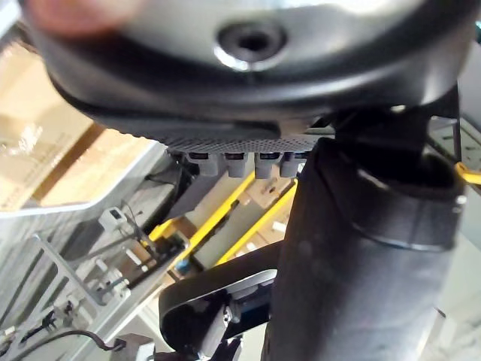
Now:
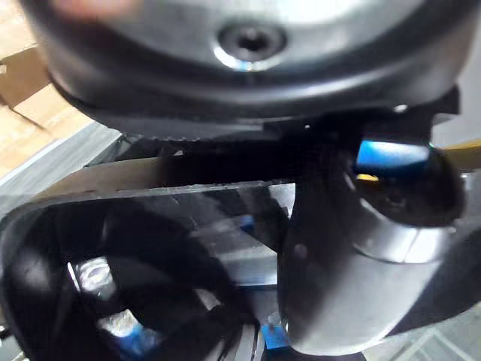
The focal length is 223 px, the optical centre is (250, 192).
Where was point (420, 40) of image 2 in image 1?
on the gripper
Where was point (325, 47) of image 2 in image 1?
on the gripper
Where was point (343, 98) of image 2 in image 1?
on the gripper
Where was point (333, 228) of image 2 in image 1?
on the gripper
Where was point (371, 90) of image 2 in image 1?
on the gripper
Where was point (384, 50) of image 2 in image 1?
on the gripper
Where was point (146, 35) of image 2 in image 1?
on the gripper
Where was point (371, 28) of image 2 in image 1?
on the gripper
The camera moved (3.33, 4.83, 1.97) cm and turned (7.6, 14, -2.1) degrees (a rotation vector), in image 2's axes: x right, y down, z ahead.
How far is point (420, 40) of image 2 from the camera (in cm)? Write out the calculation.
In image 1: it moves with the camera, so can't triangulate
Depth by eye ≈ 3.8 cm
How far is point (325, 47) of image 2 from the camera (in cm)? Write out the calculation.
In image 1: it moves with the camera, so can't triangulate
Depth by eye ≈ 4.1 cm
